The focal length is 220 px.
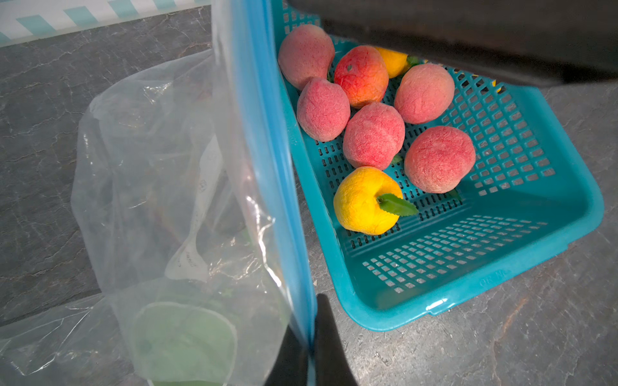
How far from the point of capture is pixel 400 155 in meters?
0.309

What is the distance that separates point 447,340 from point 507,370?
7.5 centimetres

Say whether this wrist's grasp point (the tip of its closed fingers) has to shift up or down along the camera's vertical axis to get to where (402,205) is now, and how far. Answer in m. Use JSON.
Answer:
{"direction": "up", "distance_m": 0.034}

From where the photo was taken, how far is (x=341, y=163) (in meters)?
0.295

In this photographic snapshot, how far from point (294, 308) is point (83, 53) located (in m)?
0.449

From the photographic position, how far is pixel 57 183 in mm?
261

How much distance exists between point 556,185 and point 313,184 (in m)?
0.257

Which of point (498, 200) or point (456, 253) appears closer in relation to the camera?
point (456, 253)

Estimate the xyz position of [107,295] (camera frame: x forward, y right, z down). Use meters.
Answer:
(0.236, -0.223, 0.111)

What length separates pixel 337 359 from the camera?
0.063m

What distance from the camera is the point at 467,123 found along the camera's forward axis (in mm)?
285

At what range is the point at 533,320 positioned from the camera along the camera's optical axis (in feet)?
0.884

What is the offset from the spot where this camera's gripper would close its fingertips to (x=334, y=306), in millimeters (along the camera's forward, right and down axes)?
(160, 27, 81)

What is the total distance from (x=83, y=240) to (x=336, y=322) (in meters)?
0.306

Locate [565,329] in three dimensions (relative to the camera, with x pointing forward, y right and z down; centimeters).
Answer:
(27.0, 31.7, 16.8)

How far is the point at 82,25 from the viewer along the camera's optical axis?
0.341 m

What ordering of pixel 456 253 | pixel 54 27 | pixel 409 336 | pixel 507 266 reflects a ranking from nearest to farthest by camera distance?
1. pixel 507 266
2. pixel 456 253
3. pixel 409 336
4. pixel 54 27

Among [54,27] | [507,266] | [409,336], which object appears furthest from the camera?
[54,27]

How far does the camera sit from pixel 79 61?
0.997ft

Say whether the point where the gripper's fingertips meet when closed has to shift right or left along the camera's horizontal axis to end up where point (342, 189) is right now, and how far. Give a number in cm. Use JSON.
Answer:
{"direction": "right", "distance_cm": 3.4}

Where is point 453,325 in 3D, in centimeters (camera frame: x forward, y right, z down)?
(26.0, 17.0, 15.6)

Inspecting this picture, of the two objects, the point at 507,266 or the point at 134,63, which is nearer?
the point at 507,266

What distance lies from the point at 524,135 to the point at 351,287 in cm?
25.0

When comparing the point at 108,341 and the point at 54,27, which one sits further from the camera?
the point at 54,27

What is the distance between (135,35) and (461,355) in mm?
596

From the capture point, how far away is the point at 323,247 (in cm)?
17.2

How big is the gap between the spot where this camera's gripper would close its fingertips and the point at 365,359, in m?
0.208
